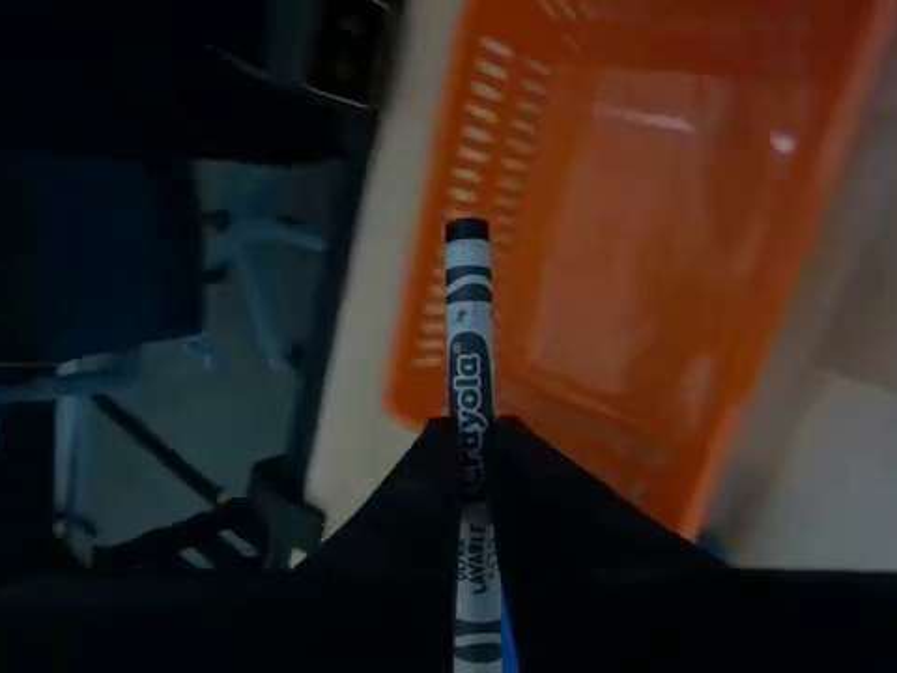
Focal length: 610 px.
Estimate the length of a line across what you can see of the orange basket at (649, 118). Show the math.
True size ≈ 11.3 cm
Opposite edges: (436, 134), (798, 271)
Apparent size = √((798 - 436)² + (271 - 134)²) = 387 px
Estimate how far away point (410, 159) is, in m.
0.275
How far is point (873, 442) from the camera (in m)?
0.186
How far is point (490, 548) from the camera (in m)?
0.098
